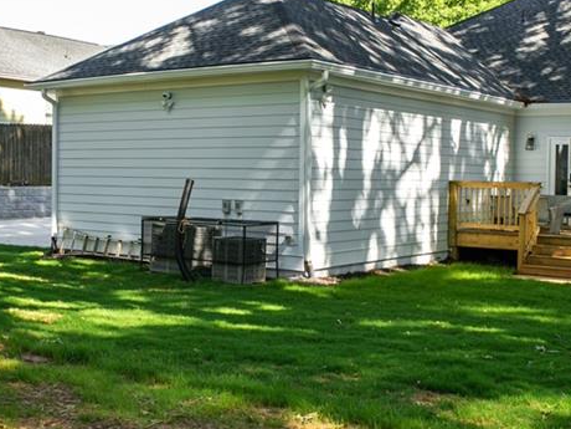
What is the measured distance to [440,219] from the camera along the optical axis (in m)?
15.1

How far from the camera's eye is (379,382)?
5.53 metres

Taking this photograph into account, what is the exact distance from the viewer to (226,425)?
430cm

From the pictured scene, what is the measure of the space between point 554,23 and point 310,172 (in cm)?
1075

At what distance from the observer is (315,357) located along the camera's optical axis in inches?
245

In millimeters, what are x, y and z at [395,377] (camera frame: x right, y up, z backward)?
(776, -1148, -5689)

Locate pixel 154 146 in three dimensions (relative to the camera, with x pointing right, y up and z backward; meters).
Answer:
(-2.23, 1.17, -13.73)

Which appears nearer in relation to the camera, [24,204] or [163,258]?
[163,258]

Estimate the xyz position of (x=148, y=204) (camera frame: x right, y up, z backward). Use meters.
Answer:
(-2.36, 0.17, -13.85)

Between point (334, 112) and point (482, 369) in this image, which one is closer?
point (482, 369)

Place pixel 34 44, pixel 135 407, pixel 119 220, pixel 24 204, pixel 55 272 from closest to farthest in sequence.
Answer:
pixel 135 407
pixel 55 272
pixel 119 220
pixel 24 204
pixel 34 44

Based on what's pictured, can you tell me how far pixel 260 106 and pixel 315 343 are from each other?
617cm

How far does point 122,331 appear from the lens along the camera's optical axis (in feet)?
22.5

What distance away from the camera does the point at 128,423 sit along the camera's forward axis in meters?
4.19

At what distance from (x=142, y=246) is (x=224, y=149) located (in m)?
2.01

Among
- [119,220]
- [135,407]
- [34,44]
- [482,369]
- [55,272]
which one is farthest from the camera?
[34,44]

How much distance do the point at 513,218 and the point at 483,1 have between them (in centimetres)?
3645

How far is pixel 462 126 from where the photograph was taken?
1549 centimetres

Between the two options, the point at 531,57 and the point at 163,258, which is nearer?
the point at 163,258

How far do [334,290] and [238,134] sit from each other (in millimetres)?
3077

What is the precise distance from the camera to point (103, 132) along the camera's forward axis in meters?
14.5

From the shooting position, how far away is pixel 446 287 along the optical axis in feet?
38.9

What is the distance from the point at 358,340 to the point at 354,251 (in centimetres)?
586
